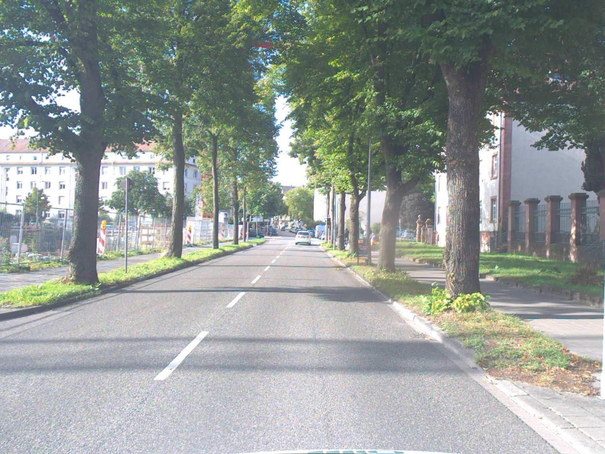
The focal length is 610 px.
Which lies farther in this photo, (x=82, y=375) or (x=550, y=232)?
(x=550, y=232)

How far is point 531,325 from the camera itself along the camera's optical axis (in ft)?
32.8

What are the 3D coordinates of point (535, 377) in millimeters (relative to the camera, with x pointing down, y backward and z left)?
(1525, -6424, -2483)

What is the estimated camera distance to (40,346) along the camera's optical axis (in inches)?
329

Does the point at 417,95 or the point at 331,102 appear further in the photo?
the point at 331,102

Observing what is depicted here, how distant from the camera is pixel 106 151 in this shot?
596 inches

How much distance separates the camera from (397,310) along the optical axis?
1254 cm

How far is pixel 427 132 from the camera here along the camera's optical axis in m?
19.6

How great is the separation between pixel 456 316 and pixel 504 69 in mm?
4035

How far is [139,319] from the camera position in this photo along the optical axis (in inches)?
428

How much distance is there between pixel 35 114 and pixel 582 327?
1283 cm

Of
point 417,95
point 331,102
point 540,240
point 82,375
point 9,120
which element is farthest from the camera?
point 540,240

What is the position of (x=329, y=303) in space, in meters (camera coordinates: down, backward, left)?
(1.63, -13.54, -0.59)

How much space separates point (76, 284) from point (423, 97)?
12420 mm

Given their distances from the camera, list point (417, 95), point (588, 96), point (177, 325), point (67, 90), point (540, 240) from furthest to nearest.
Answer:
point (540, 240)
point (417, 95)
point (588, 96)
point (67, 90)
point (177, 325)

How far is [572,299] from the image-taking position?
45.6ft

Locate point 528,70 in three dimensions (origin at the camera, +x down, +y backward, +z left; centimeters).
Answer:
(-287, -1155, -433)

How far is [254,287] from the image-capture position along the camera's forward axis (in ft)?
56.7

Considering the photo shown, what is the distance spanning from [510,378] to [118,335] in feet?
18.3

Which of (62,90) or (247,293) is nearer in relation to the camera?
(247,293)

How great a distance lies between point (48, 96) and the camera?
14295 mm

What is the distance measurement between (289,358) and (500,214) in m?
41.7

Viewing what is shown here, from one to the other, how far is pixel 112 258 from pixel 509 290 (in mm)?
18177
